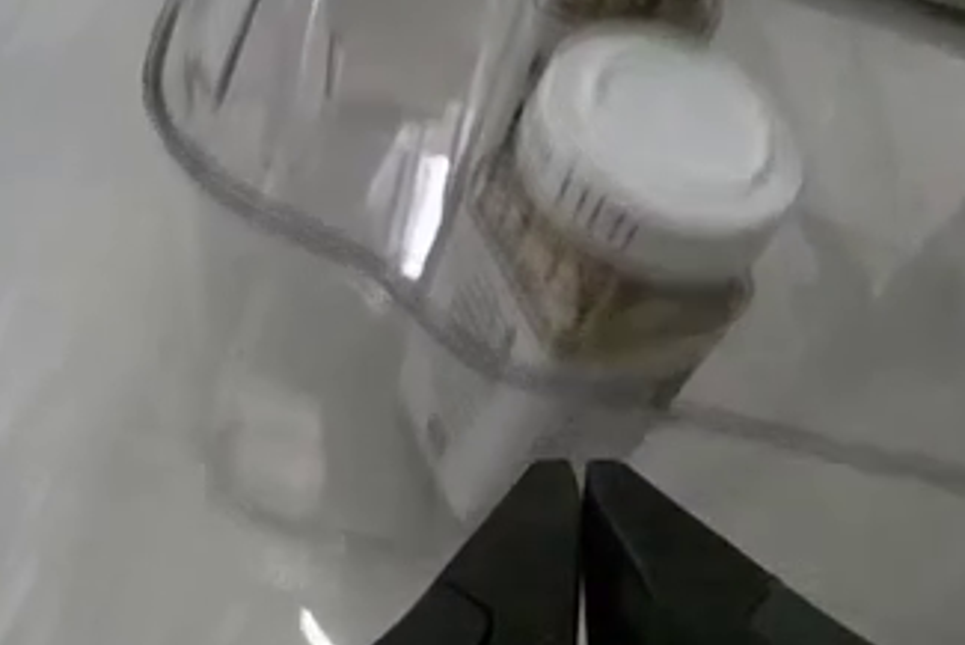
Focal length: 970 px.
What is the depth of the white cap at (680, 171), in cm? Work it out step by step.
Physical span ~ 4.3 cm
Endpoints: (540, 77), (770, 231)
Span in the image = sqrt((770 - 540)**2 + (231 - 77)**2) = 277 px
Depth = focal length * physical span / span in the image = 970 * 4.3 / 277 = 15.1 cm
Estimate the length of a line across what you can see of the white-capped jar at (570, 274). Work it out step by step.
Physical span ~ 5.0 cm
Endpoints: (465, 217), (708, 348)
Span in the image = sqrt((708 - 465)**2 + (348 - 217)**2) = 276 px
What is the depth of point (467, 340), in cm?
18.7
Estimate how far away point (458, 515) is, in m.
0.221
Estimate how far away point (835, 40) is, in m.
0.393
